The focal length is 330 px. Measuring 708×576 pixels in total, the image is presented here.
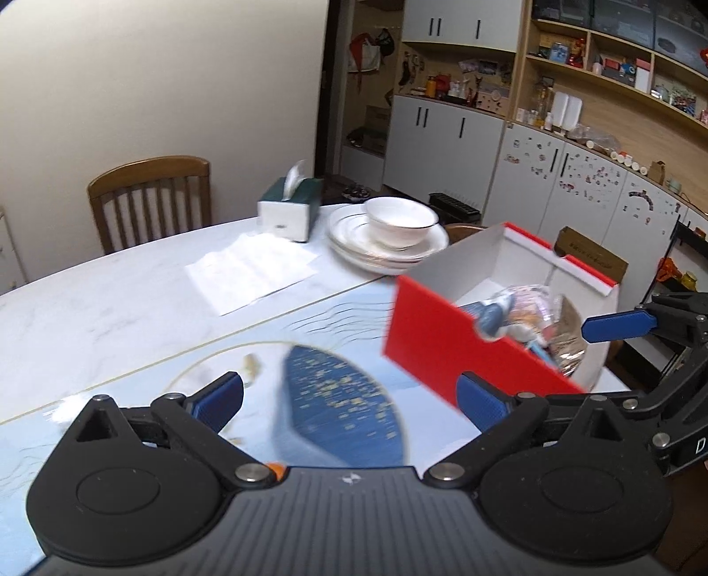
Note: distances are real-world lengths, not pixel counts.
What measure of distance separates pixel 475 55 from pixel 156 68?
220.9 centimetres

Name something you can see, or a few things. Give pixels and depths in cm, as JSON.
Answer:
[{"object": "blue-patterned mat", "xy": [341, 399], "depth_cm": 32.7}, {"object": "green tissue box", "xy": [290, 204], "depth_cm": 53.3}, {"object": "bowl", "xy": [390, 235], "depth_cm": 48.4}, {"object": "wooden chair", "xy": [151, 195], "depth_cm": 100.4}]

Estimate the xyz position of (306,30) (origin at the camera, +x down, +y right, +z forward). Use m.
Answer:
(-1.042, -0.174, 0.993)

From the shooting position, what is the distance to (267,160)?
4.099ft

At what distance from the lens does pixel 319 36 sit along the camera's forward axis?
1038mm

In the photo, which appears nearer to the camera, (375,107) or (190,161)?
(190,161)

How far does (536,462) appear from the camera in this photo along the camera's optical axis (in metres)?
0.054

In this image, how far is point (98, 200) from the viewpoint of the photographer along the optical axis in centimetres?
85.3

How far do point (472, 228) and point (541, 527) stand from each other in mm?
694

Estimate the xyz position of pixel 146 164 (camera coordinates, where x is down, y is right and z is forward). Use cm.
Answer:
(-44.3, -69.3, 90.7)

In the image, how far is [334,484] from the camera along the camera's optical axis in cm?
5.6

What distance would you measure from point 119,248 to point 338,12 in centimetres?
287.8

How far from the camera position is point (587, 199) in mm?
1465

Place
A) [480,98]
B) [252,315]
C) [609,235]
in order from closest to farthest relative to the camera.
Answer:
[252,315], [609,235], [480,98]

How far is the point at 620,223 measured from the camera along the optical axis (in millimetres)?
1340

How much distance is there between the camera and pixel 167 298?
41.8 centimetres

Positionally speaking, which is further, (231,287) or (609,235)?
(609,235)

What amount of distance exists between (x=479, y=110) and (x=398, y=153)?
79.0 cm
